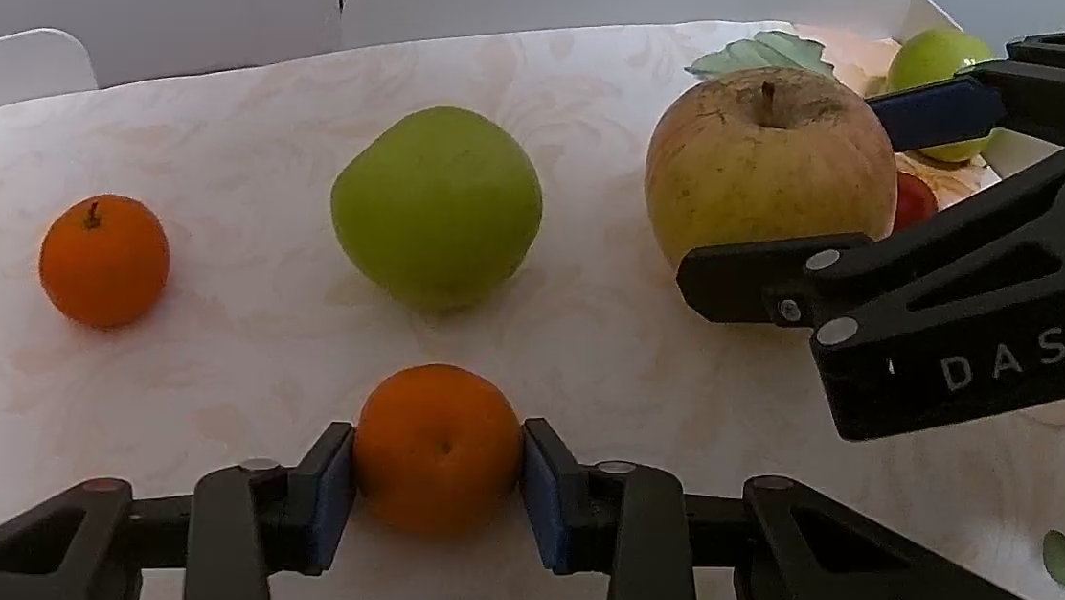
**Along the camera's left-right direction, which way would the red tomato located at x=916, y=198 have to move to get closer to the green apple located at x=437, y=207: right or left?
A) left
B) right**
A)

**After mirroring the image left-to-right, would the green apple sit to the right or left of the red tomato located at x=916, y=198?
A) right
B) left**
A)

